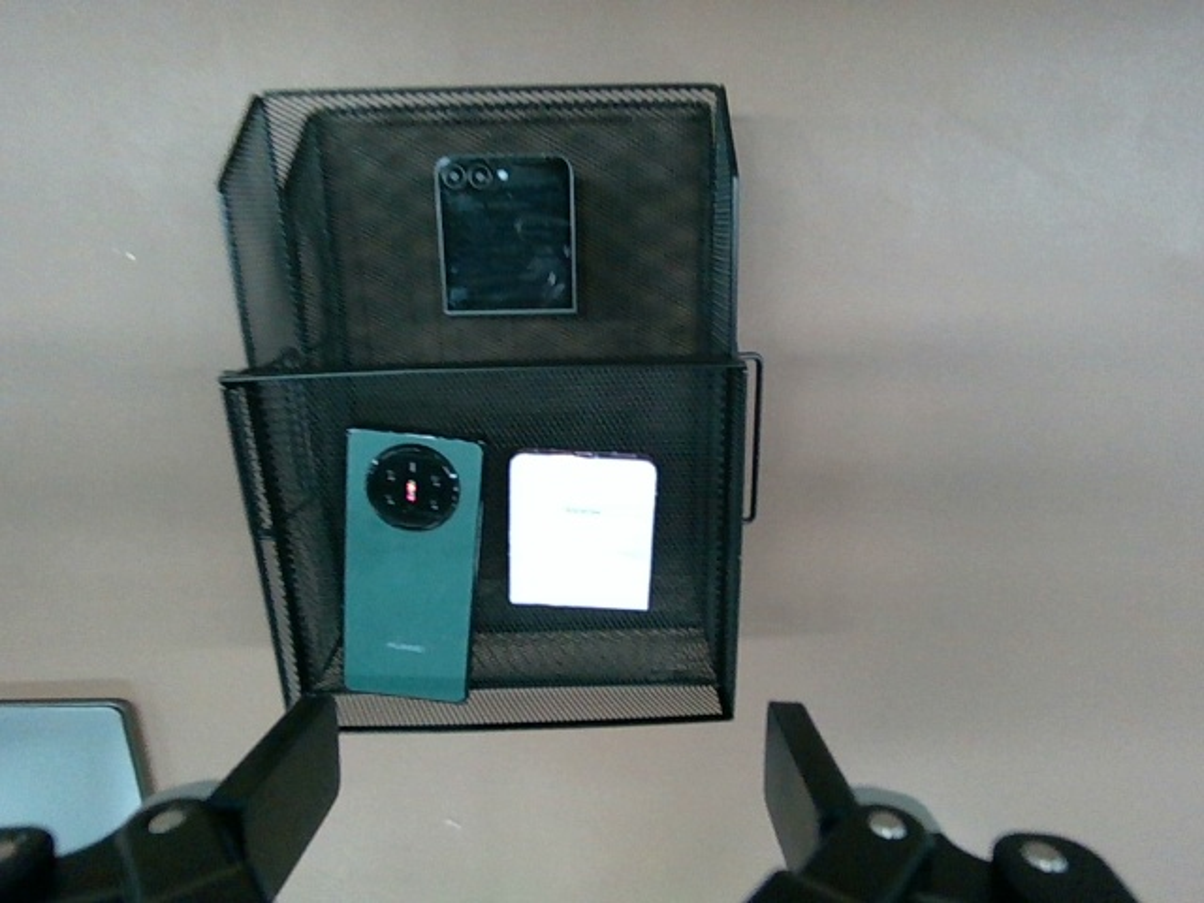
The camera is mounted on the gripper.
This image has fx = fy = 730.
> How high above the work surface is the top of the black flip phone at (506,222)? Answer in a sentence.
Its top is 8.3 cm up.
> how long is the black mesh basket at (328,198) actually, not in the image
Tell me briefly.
Estimated 36.9 cm.
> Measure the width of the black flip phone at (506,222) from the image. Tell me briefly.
Around 7.0 cm, I'd say.
